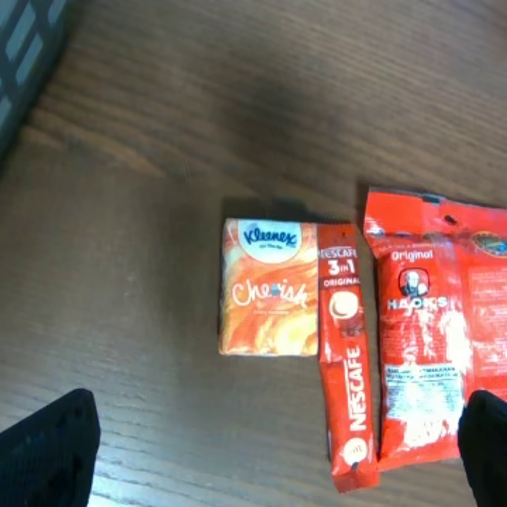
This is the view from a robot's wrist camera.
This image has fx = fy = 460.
The packet seen at (451, 247) right of the gripper?
A: Yes
B: No
A: Yes

What's the depth to the packet seen at (451, 247)?
A: 6 inches
B: 11 inches
C: 19 inches
B: 11 inches

